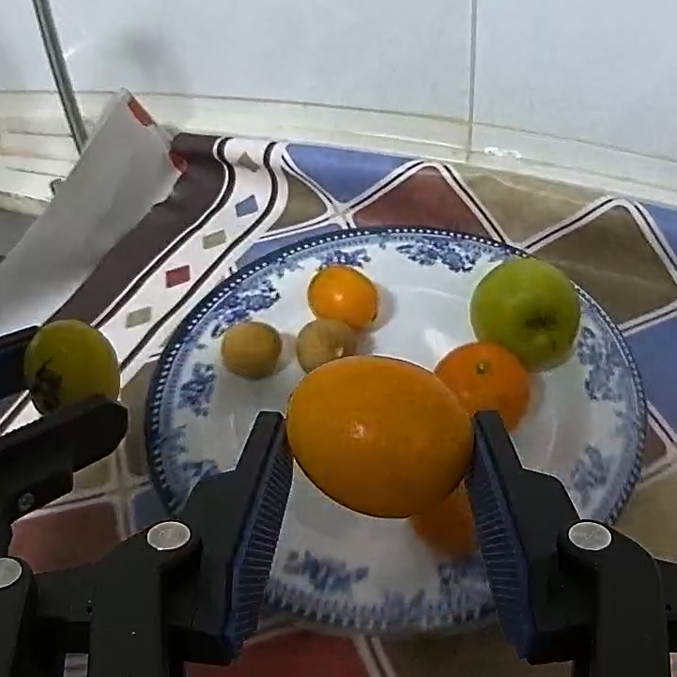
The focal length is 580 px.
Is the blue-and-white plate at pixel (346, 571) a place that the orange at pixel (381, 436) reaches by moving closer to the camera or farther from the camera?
farther
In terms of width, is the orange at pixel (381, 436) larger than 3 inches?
nope
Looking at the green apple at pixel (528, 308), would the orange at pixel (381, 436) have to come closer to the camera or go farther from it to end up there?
farther
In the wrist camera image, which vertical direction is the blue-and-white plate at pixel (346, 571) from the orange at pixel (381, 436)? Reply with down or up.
down
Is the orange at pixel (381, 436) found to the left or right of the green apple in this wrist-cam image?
left
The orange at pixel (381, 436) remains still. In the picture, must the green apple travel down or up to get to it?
down
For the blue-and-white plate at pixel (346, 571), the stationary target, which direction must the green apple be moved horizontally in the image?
left
